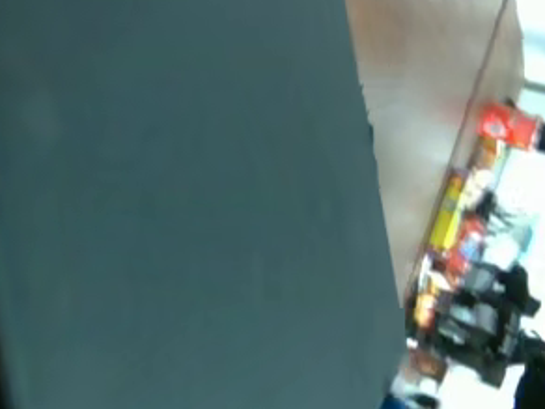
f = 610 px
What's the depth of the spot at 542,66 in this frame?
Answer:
I'd estimate 1.200 m.
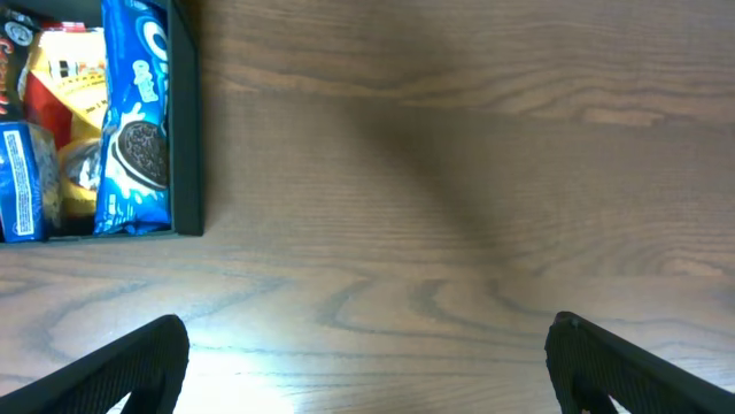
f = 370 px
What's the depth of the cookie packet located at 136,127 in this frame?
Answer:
I'd estimate 0.243 m.
